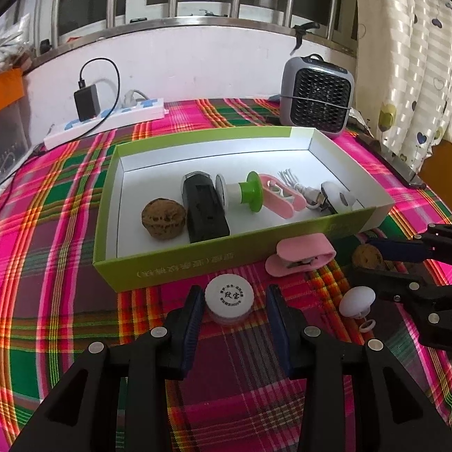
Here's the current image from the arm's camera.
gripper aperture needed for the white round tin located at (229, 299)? My estimate is 1.0 inches.
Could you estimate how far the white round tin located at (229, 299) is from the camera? About 4.3 inches from the camera.
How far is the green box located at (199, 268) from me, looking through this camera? 5.1 inches, roughly.
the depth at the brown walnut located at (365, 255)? Looks like 5.2 inches.
